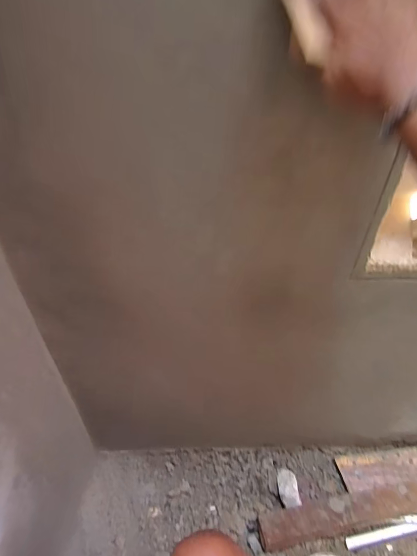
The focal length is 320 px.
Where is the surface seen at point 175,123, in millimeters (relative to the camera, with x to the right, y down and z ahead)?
(-38, -180, 372)

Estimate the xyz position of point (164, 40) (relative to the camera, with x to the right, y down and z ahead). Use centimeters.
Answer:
(-4.4, -24.1, 32.4)

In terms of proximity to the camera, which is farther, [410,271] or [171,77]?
[410,271]

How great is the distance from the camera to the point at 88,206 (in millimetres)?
436

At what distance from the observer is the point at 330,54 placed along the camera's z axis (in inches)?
11.80

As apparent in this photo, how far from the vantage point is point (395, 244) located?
0.503 metres

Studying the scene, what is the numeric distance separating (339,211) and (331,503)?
69.1 cm

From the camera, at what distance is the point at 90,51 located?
0.335m

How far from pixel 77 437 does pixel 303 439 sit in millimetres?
566

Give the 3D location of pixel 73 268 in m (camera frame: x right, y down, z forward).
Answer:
(-0.203, -0.015, 0.483)

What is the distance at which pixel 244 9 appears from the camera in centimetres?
30.1

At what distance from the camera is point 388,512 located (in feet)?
2.394

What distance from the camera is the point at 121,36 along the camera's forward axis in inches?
12.87

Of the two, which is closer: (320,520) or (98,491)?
(320,520)

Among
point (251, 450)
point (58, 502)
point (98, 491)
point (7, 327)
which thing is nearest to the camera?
point (7, 327)

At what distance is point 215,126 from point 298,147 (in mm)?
102

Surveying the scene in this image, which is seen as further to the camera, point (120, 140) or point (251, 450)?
point (251, 450)

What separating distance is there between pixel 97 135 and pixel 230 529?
2.773 ft

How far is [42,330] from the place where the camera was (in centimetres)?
55.3

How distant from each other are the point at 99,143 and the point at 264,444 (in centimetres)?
82.3

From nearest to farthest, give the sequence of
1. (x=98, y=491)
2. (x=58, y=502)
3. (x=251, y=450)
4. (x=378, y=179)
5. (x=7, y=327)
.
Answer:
1. (x=378, y=179)
2. (x=7, y=327)
3. (x=58, y=502)
4. (x=98, y=491)
5. (x=251, y=450)

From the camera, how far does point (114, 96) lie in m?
0.359

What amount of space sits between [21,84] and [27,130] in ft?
0.153
